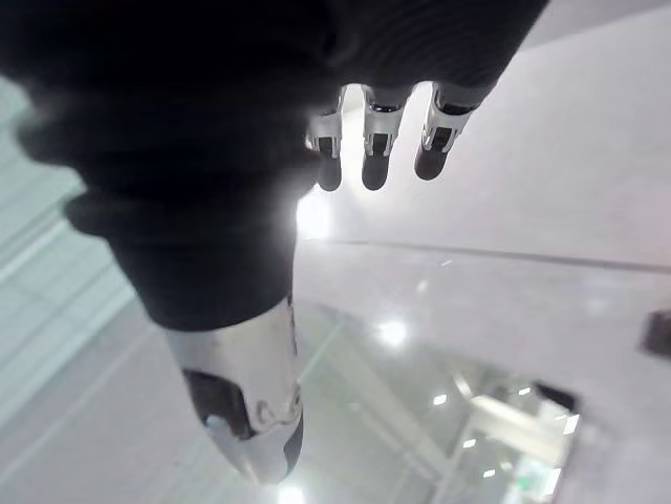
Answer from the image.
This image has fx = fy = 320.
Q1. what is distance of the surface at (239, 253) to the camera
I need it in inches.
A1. It's roughly 2.7 inches from the lens.

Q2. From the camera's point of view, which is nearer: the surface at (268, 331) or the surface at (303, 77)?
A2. Pretty sure it's the surface at (303, 77).

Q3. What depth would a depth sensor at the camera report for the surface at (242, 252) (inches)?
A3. Maybe 2.7 inches.

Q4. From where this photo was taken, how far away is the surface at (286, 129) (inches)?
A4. About 2.5 inches.

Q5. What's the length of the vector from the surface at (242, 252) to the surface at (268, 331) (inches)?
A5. Around 1.0 inches, point to point.

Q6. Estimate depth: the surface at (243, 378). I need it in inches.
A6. 3.2 inches, roughly.

